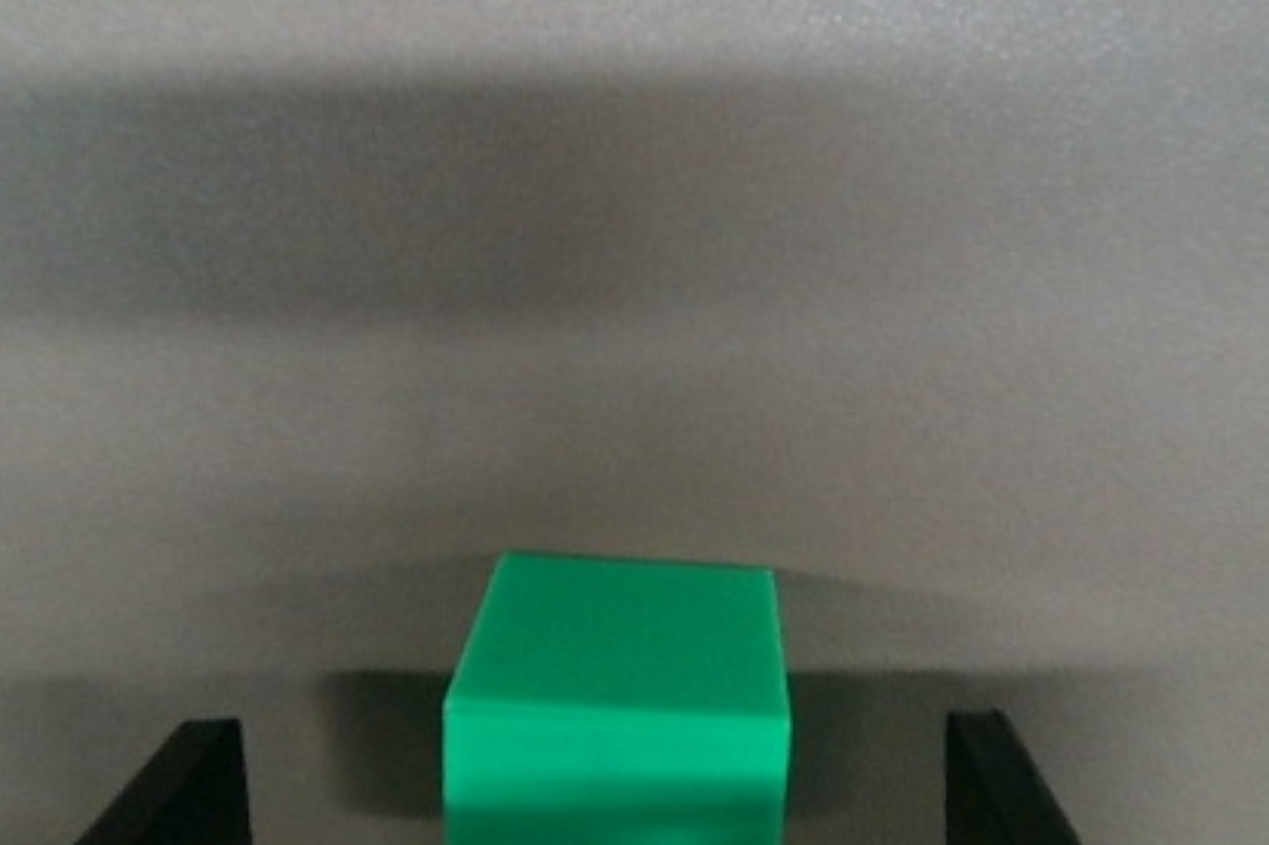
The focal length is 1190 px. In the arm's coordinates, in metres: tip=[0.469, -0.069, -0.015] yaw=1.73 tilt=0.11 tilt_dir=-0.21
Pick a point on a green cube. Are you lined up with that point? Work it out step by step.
Green cube: pixel (619, 717)
Where the gripper would land: (598, 738)
Gap right in the picture ~ 0.006 m
Gap up in the picture ~ 0.027 m
Picture right, in the arm's axes = (cos(yaw), sin(yaw)) = (cos(1.73), sin(1.73)) = (-0.159, 0.987)
Picture up, in the arm's axes = (-sin(yaw), cos(yaw)) = (-0.987, -0.159)
Move = gap right * picture right + gap up * picture up = 0.006 * (-0.159, 0.987) + 0.027 * (-0.987, -0.159) = (-0.028, 0.002) m
Target = tip + move = (0.469, -0.069) + (-0.028, 0.002) = (0.441, -0.067) m
Distance to move = sqrt((-0.028)**2 + 0.002**2) = 0.028 m
Lined up (within 0.02 m)? 0.028 >= 0.02, so no
